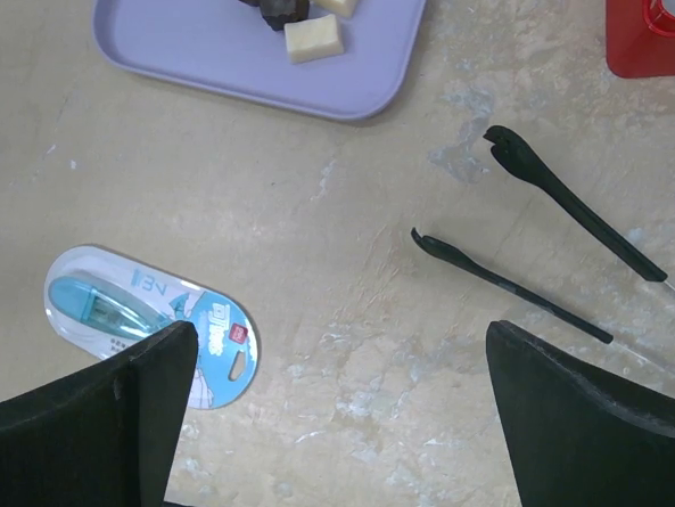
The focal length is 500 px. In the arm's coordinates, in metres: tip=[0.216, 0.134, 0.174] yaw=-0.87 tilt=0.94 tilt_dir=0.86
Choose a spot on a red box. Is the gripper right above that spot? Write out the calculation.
Red box: pixel (660, 43)
Going straight down, the gripper lands at: (399, 310)
Offset right in the image ≈ 0.135 m
Offset up in the image ≈ 0.135 m
Image right, in the arm's axes = (cos(yaw), sin(yaw)) = (cos(-0.87), sin(-0.87)) = (0.645, -0.764)
Image up, in the arm's axes = (-sin(yaw), cos(yaw)) = (0.764, 0.645)
Move = offset right × image right + offset up × image up = 0.135 × (0.645, -0.764) + 0.135 × (0.764, 0.645) = (0.190, -0.016) m
Goal = tip + move = (0.216, 0.134) + (0.190, -0.016) = (0.406, 0.118) m
Length of the move = √(0.190² + (-0.016)²) = 0.191 m
Lined up (within 0.02 m)? 0.191 ≥ 0.02, so no
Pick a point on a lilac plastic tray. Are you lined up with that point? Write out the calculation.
Lilac plastic tray: pixel (200, 43)
Going straight down, the gripper lands at: (399, 310)
Offset right in the image ≈ -0.132 m
Offset up in the image ≈ 0.179 m
Image right, in the arm's axes = (cos(yaw), sin(yaw)) = (cos(-0.87), sin(-0.87)) = (0.645, -0.764)
Image up, in the arm's axes = (-sin(yaw), cos(yaw)) = (0.764, 0.645)
Move = offset right × image right + offset up × image up = -0.132 × (0.645, -0.764) + 0.179 × (0.764, 0.645) = (0.052, 0.216) m
Goal = tip + move = (0.216, 0.134) + (0.052, 0.216) = (0.268, 0.350) m
Length of the move = √(0.052² + 0.216²) = 0.222 m
Lined up (within 0.02 m)? 0.222 ≥ 0.02, so no
